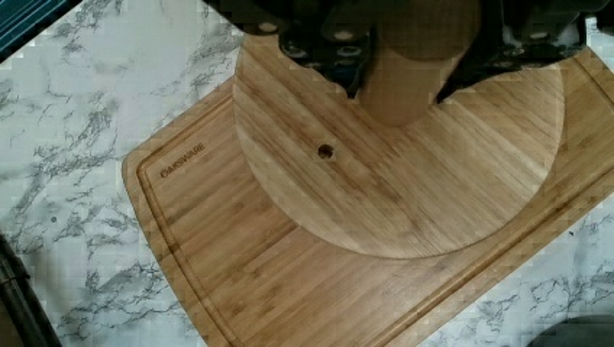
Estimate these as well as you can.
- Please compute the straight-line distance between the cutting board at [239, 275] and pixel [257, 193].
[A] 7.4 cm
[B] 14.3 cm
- [A] 7.4 cm
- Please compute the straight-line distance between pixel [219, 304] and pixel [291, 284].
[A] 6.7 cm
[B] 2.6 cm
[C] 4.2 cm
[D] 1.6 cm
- [A] 6.7 cm
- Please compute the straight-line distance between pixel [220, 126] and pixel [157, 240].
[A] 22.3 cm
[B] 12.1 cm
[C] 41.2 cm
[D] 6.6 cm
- [B] 12.1 cm
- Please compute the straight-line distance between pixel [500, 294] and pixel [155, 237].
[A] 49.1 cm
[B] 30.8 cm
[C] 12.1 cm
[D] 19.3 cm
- [B] 30.8 cm
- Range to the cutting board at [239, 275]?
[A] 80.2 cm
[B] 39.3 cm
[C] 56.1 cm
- [B] 39.3 cm
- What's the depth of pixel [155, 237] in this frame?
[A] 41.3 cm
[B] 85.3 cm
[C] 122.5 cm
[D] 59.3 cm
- [A] 41.3 cm
